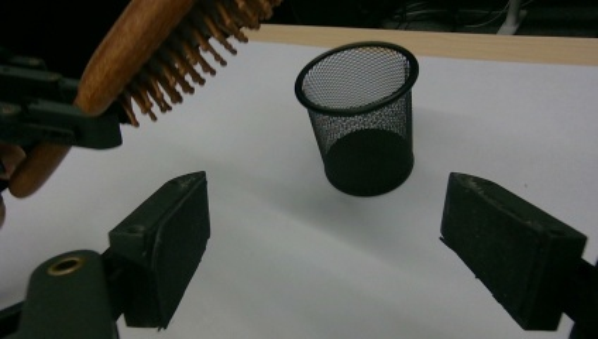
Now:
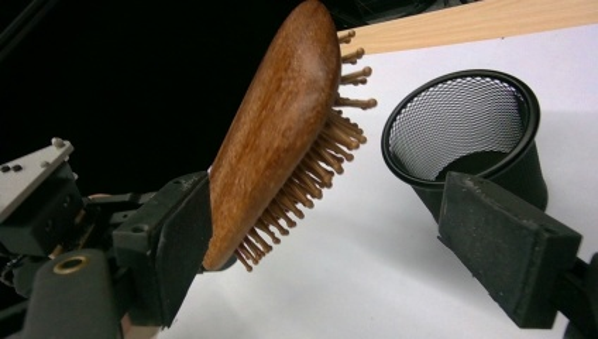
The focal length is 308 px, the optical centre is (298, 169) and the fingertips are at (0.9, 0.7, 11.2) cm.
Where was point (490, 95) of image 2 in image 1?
[390, 67]
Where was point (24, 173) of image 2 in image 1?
out of view
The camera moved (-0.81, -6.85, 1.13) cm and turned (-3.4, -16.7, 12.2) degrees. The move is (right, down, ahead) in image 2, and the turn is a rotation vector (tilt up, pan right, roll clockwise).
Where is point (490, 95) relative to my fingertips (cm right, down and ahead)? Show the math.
In image 1: (390, 67)
Lens distortion: small
With the camera's turn undone = (390, 67) rotated by (3.4, 16.7, -12.2) degrees = (472, 0)
Shift in y = 0 - 95 = -95 px
Pixels from centre = 0 - 169 = -169 px
Depth = (focal length × move down - pixels from centre × move ahead) / shift = (308 × (-6.85) - (-169) × 1.13) / (-95) = (-2109.8 - (-190.97)) / (-95) = -1918.83 / (-95) = 20.2 cm
Right of the camera = (x - centre x) × depth / focal length = (490 - 298) × 20.2 / 308 = 12.6 cm
Down from the camera = (y - centre y) × depth / focal length = (95 - 169) × 20.2 / 308 = -4.9 cm
From the fingertips = (right, down, depth) - fingertips = (12.6, -4.9, 20.2) - (0.9, 0.7, 11.2) = (11.7, -5.6, 9.0) cm
Would closing now pinch that exact spot? no
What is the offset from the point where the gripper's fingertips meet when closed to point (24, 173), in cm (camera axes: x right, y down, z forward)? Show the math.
In image 1: out of view, so can't triangulate
Depth ≈ 17.4 cm
Right of the camera ≈ -15.7 cm
Down from the camera ≈ 0.2 cm
From the fingertips = (right, down, depth) - fingertips = (-15.7, 0.2, 17.4) - (0.9, 0.7, 11.2) = (-16.6, -0.5, 6.2) cm
Would closing now pinch that exact spot? no
